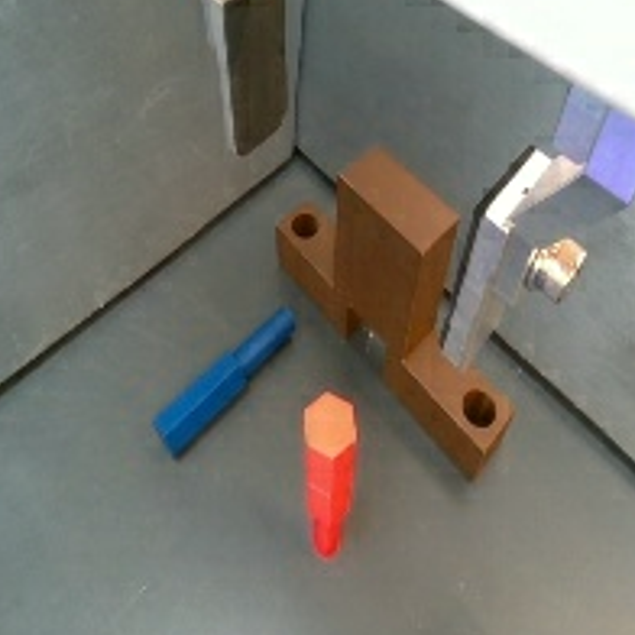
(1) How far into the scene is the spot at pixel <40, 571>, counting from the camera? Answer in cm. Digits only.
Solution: 27.3
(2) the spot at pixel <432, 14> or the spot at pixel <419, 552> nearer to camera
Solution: spot at pixel <419, 552>
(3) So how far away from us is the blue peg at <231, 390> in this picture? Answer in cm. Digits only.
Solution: 31.3
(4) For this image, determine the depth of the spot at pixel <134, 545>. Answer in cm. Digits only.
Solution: 28.0
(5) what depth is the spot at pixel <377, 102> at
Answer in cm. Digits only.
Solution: 39.2
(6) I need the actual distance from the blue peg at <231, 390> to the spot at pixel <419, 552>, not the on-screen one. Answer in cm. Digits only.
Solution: 13.1
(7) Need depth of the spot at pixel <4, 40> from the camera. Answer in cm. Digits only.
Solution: 31.5
